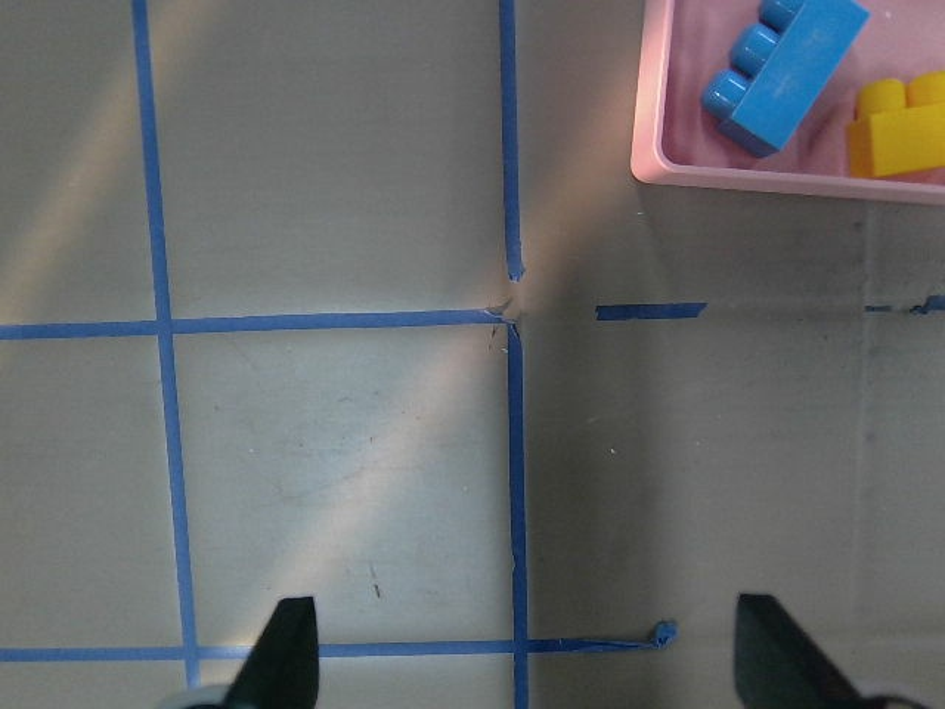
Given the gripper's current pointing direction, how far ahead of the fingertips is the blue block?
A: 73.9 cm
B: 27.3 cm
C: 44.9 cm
B
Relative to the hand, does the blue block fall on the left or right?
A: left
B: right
B
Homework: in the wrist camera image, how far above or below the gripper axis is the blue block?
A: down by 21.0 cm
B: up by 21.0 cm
B
